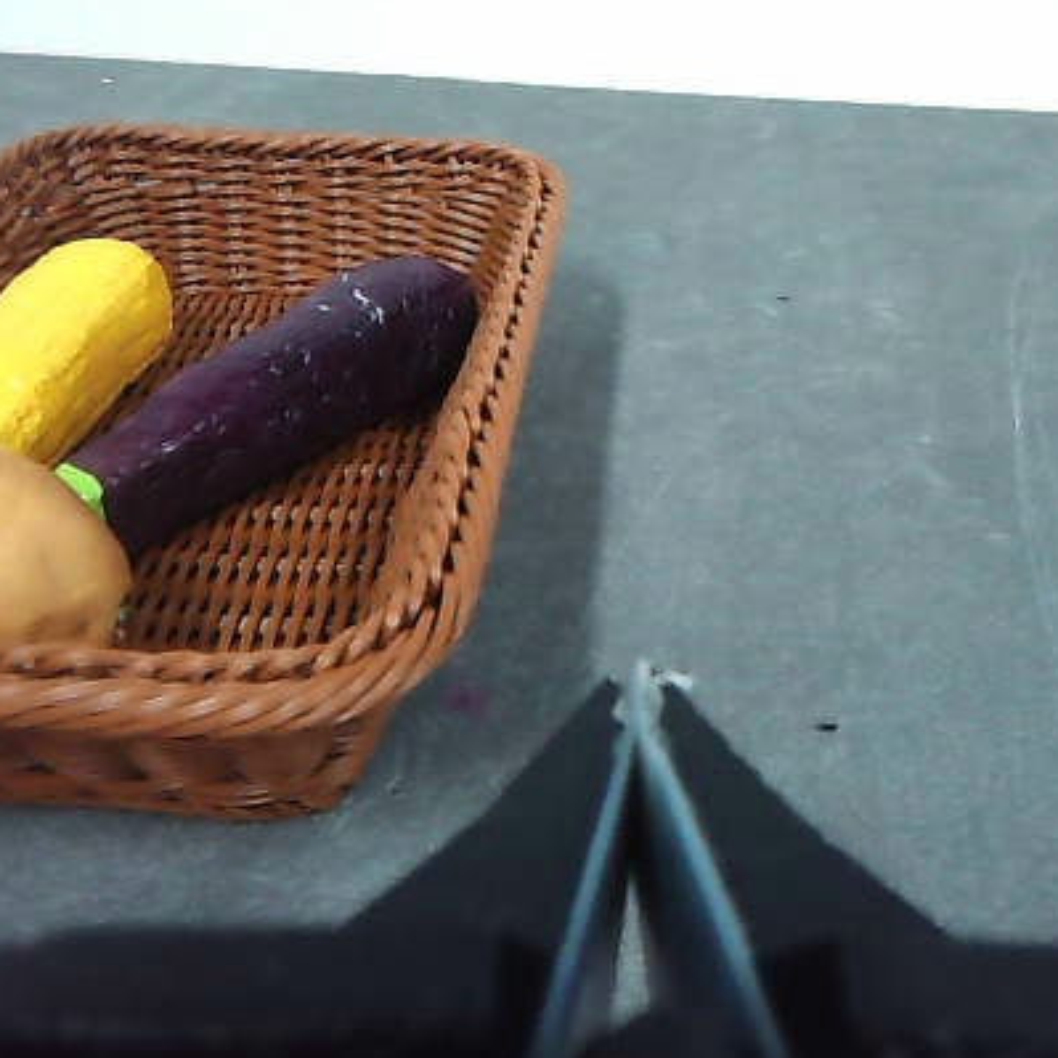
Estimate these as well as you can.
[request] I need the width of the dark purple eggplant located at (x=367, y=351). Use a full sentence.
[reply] The true width of the dark purple eggplant located at (x=367, y=351) is 1.5 inches.
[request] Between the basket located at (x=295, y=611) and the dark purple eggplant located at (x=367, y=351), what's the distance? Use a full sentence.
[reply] A string stretched from the basket located at (x=295, y=611) to the dark purple eggplant located at (x=367, y=351) would measure 3.3 inches.
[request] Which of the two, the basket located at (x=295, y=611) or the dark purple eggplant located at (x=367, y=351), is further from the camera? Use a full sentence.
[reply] Comparing the basket located at (x=295, y=611) with the dark purple eggplant located at (x=367, y=351), the object at greater depth is the dark purple eggplant.
